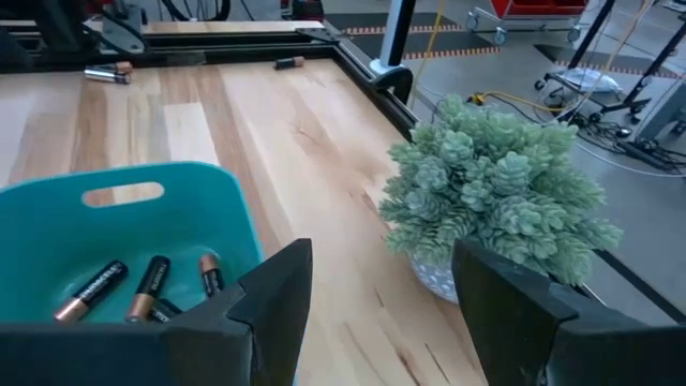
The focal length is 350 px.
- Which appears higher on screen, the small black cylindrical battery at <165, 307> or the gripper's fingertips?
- the gripper's fingertips
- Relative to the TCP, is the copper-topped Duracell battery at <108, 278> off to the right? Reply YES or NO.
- NO
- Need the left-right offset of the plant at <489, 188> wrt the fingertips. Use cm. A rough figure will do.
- 7 cm right
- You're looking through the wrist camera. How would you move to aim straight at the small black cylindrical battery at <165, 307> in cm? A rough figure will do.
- 13 cm left / 10 cm down
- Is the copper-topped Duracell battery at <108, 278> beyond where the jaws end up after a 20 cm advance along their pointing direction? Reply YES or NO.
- NO
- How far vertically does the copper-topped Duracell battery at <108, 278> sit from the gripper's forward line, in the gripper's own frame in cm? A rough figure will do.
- 8 cm down
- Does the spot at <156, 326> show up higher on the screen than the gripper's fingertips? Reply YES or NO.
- NO
